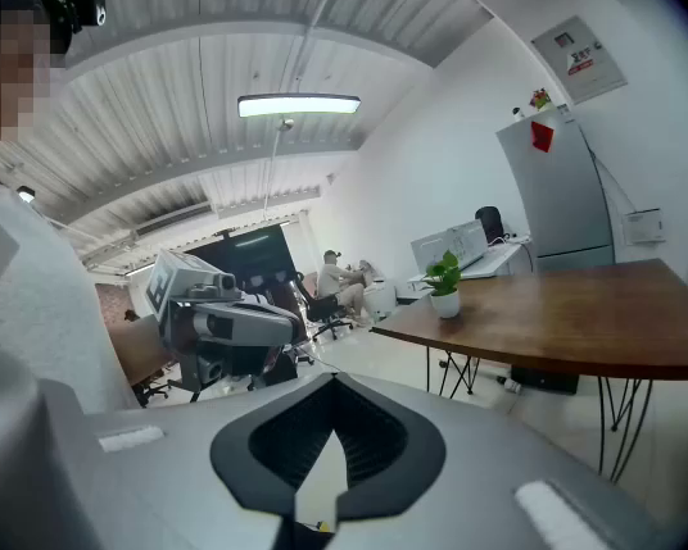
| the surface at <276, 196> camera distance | 395 cm |
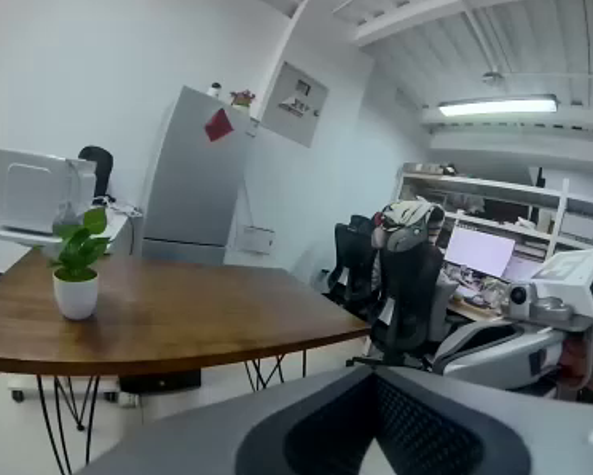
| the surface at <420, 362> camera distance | 141 cm |
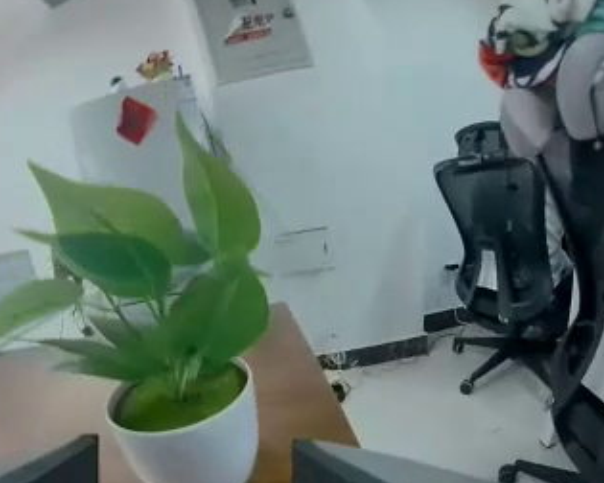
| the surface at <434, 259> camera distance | 163 cm |
